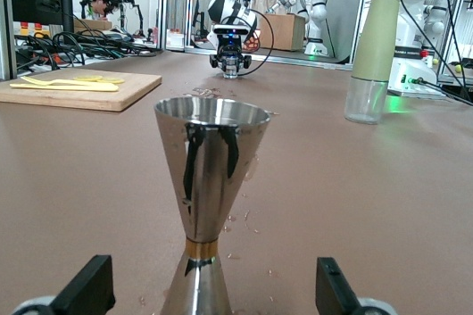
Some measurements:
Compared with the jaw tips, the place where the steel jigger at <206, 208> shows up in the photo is higher.
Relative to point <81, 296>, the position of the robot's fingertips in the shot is higher.
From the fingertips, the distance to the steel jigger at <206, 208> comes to 0.038 m.
